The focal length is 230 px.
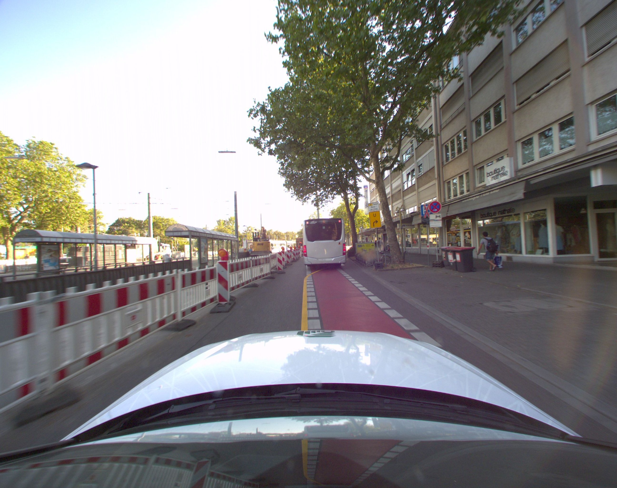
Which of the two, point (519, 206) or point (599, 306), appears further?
point (519, 206)

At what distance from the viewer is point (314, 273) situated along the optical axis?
12.3m

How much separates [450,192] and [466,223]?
2.75m

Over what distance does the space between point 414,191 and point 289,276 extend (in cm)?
1762

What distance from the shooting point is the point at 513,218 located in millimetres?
12971

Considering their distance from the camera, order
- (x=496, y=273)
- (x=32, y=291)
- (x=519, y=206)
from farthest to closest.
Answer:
(x=519, y=206), (x=496, y=273), (x=32, y=291)

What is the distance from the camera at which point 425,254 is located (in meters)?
20.4

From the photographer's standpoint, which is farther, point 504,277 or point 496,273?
point 496,273

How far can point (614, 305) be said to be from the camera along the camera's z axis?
4552 millimetres

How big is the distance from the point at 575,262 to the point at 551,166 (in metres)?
5.17

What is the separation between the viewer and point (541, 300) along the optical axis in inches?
211

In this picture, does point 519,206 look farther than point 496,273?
Yes

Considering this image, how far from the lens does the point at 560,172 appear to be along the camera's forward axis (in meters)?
7.27

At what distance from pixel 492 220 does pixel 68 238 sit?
28344mm

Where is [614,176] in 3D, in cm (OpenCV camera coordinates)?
(864, -186, 661)

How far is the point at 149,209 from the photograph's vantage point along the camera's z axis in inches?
1068

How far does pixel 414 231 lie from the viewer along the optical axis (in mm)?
24297

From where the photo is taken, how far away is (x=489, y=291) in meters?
6.53

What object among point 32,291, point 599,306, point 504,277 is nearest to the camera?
point 599,306

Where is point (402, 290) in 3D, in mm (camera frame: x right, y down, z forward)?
(2820, 1476, 7240)

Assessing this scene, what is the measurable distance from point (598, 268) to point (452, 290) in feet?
19.9

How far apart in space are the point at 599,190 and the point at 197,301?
15.6 meters

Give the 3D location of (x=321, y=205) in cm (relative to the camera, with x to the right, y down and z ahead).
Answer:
(126, -509, 3258)
